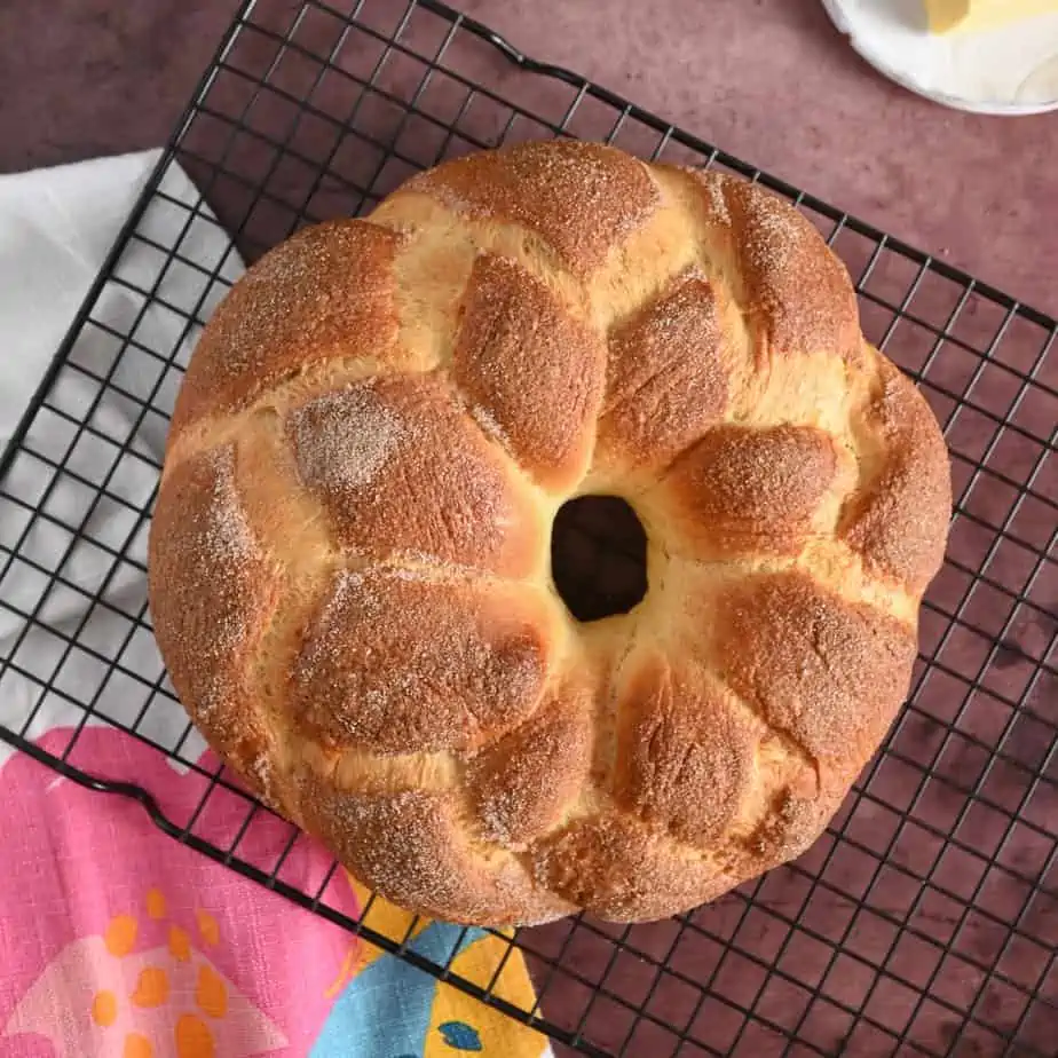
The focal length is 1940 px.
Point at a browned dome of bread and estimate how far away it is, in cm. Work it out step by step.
Location: (459, 492)
Edges: (156, 630), (940, 441)
Apparent span = sqrt((940 - 156)^2 + (630 - 441)^2) = 806 px
Real span ≈ 25.5 cm
Distance from the camera = focal length * real span / apparent span = 1940 * 25.5 / 806 = 61.4 cm
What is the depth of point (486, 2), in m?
0.76
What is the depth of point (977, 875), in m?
0.76
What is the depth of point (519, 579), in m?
0.61
